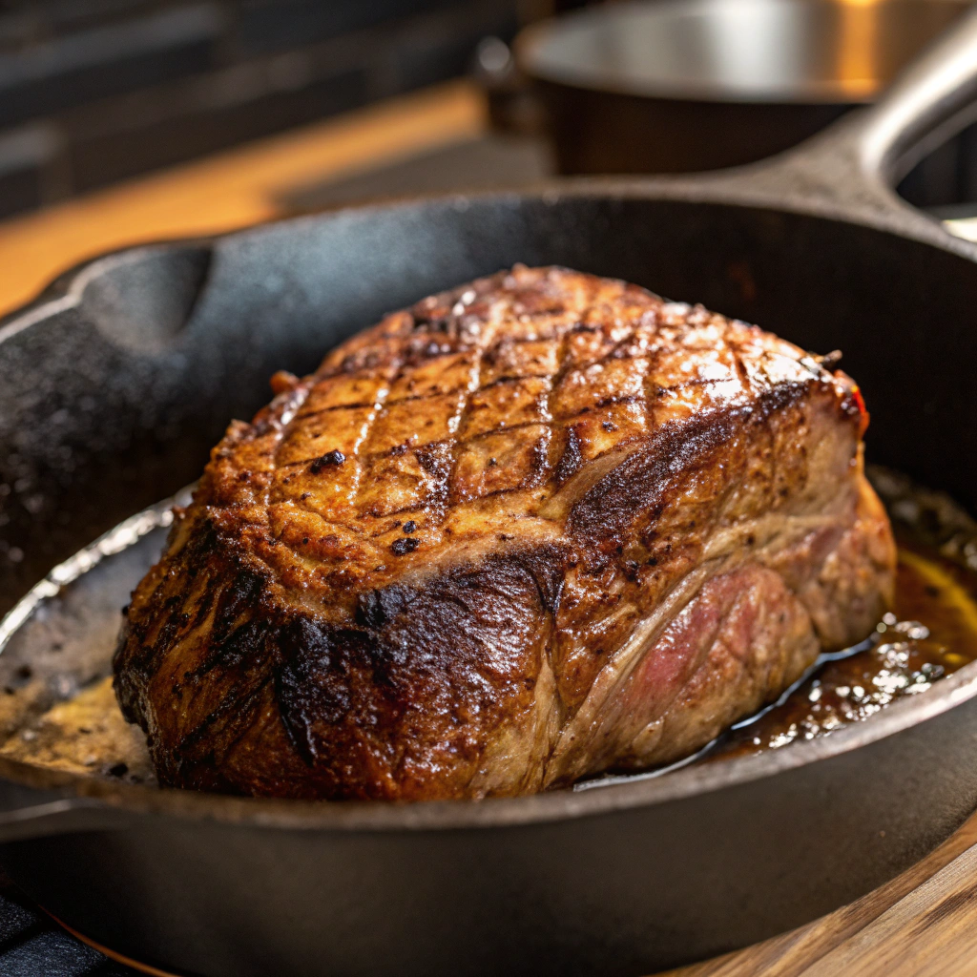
Q: From this vantage point, how far off is the seared roast crust at x=508, y=550? Answer in mm. Digits only.
A: 365
